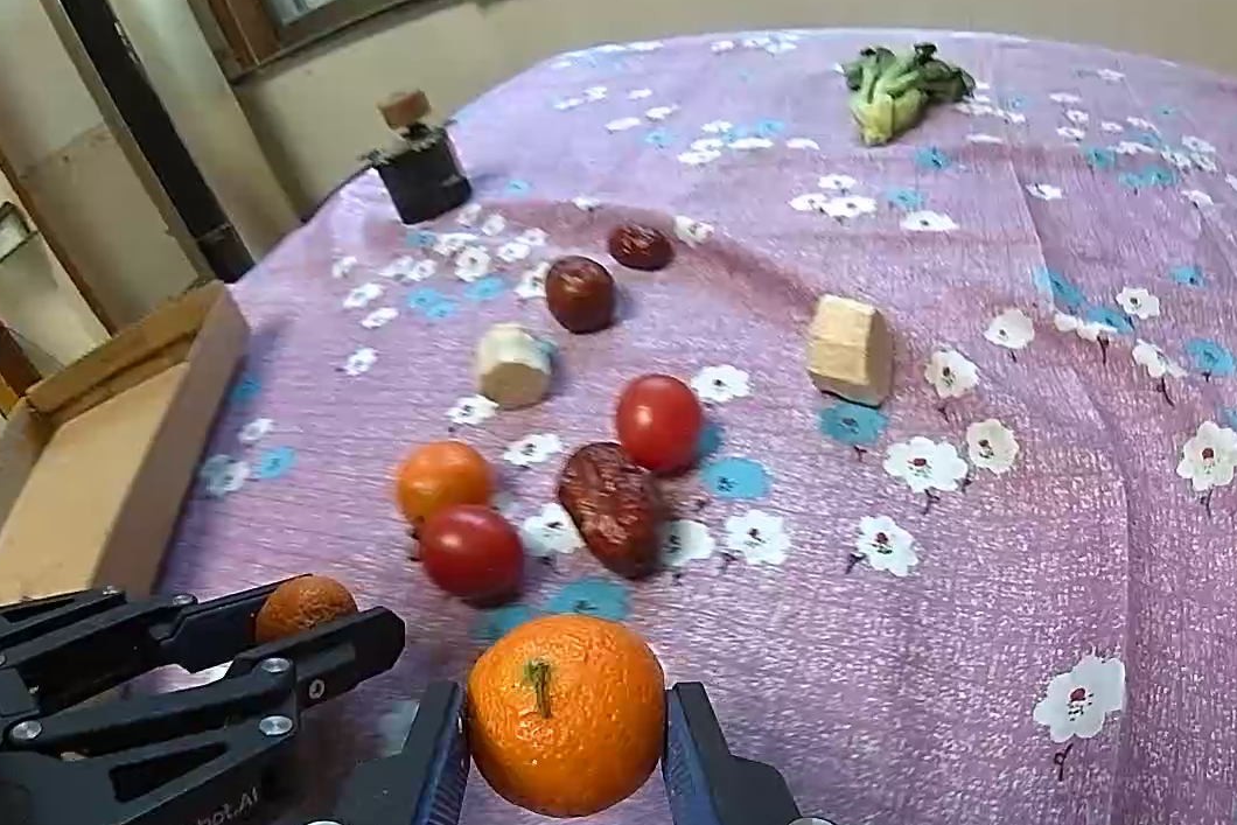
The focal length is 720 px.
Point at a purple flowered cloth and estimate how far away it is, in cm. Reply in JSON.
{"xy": [1122, 610], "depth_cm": 13.6}
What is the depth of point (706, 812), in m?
0.087
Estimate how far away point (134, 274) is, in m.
1.904
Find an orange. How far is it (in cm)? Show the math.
Pixel: (564, 711)
Edge pixels: (565, 615), (565, 816)
Size in the image = 816 − 615 = 201 px
Real size ≈ 3.3 cm
Depth = focal length × real size ÷ size in the image = 720 × 3.3 ÷ 201 = 11.8 cm
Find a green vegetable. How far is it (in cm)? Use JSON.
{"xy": [894, 89], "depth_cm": 36.0}
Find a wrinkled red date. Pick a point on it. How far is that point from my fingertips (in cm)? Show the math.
Where the fingertips would meet: at (566, 715), depth ≈ 12.9 cm
Wrinkled red date: at (609, 495), depth ≈ 20.8 cm
Ahead = object depth − fingertip depth = 20.8 − 12.9 = 7.9 cm
Right of the fingertips ≈ 1.3 cm
Down from the fingertips ≈ -4.3 cm
Distance = √(ahead² + right² + down²) = √(7.9² + 1.3² + (-4.3)²) = 9.1 cm
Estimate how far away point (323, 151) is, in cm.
184.9
